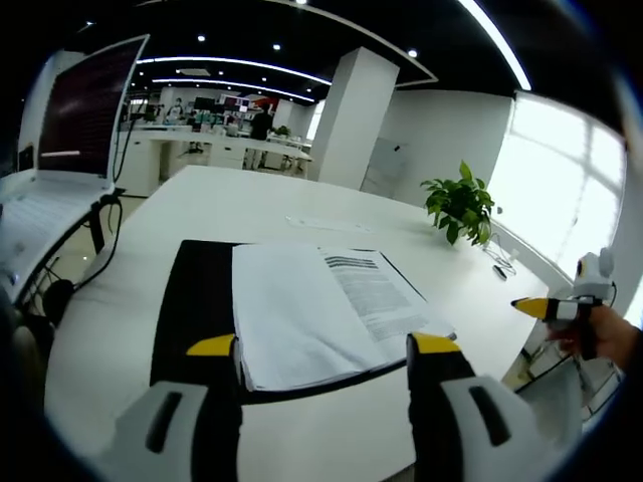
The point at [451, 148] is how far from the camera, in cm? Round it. about 237 cm
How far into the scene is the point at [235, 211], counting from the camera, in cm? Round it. about 55 cm
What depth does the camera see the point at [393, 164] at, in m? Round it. about 3.22 m
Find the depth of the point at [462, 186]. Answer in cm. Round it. about 77 cm
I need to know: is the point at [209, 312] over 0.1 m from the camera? yes
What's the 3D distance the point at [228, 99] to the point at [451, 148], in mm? about 4627 mm
